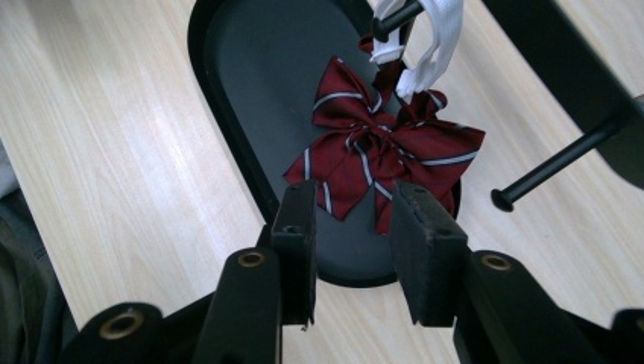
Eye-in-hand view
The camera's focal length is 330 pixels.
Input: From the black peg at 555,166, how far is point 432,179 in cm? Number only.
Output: 13.9
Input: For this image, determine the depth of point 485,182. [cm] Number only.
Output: 27.7
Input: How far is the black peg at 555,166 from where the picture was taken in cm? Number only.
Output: 10.1
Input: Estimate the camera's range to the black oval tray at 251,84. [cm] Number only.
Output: 29.7
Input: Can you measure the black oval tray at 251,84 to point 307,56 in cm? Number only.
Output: 5.6
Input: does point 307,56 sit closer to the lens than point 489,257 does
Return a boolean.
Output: False
